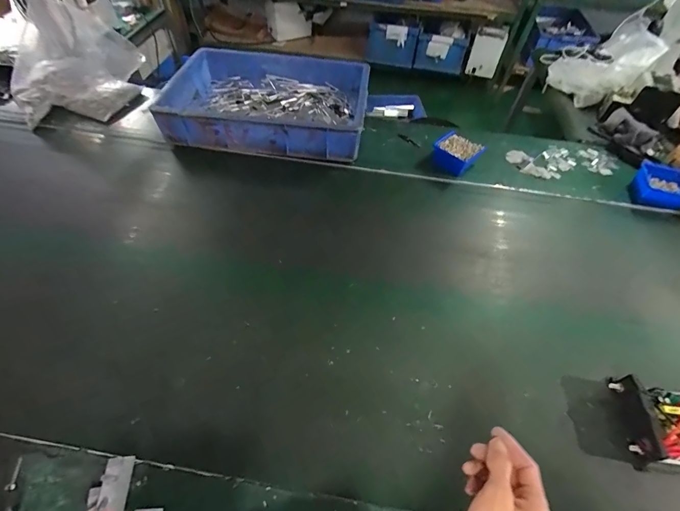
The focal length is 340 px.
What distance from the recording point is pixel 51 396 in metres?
0.78

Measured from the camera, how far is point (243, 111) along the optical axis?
101.1 centimetres

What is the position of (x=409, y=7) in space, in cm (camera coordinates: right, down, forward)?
(43.1, -154.3, 211.5)

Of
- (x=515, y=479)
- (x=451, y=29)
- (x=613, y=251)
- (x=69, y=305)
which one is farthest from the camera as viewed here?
(x=451, y=29)

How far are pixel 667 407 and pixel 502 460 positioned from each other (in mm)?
490

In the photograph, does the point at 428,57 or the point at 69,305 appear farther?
the point at 428,57

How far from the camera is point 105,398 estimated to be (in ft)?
2.73

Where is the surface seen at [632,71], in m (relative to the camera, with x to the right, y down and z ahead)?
(0.928, -0.585, 1.077)

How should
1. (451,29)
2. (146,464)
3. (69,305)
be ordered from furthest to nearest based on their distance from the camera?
(451,29)
(69,305)
(146,464)

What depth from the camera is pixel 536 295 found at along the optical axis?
109.0 cm

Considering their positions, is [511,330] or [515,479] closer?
[515,479]

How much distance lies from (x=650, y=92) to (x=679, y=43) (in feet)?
0.77

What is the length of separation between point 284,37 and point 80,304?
2.32 m

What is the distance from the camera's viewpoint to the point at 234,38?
2.21 metres

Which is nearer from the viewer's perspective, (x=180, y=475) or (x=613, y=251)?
(x=180, y=475)

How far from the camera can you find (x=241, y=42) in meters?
2.29

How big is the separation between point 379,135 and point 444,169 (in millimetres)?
271

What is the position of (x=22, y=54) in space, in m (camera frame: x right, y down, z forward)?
(-0.859, -0.542, 0.917)

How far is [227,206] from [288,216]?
0.20 m

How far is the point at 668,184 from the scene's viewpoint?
935 millimetres

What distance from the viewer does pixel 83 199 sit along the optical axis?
100.6cm

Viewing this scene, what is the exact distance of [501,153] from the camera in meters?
1.06

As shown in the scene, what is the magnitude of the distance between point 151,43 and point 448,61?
1.83 m
